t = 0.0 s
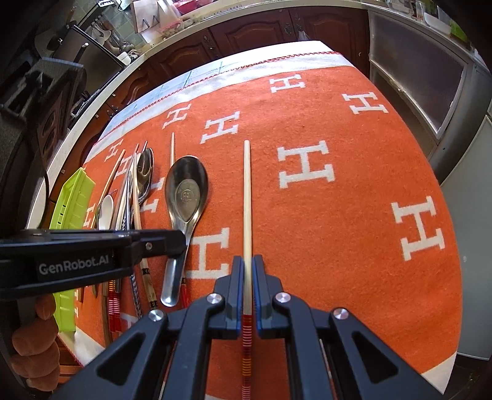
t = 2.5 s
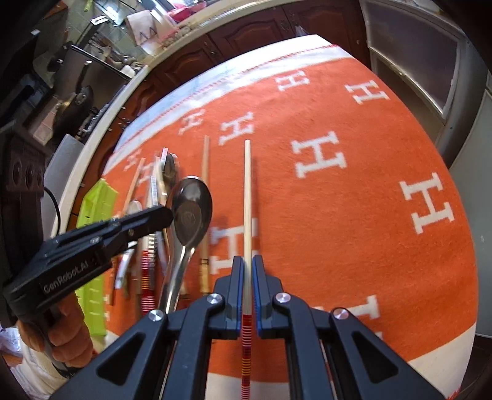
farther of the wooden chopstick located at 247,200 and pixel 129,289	pixel 129,289
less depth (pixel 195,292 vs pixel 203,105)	pixel 195,292
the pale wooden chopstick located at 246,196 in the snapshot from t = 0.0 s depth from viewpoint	15.1 cm
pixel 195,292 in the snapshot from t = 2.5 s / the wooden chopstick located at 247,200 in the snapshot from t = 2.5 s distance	9.9 cm
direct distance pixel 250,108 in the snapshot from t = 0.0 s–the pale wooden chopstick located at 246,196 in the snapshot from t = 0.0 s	12.6 cm
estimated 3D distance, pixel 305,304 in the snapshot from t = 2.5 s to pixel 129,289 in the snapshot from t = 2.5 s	23.6 cm
